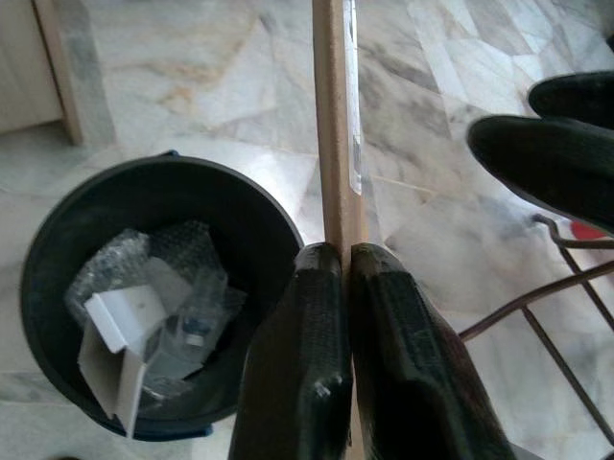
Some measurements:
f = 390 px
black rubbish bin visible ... Yes.
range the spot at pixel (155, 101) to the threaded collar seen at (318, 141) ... No threaded collar in this image.
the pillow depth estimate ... Not in the image.
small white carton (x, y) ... (120, 335)
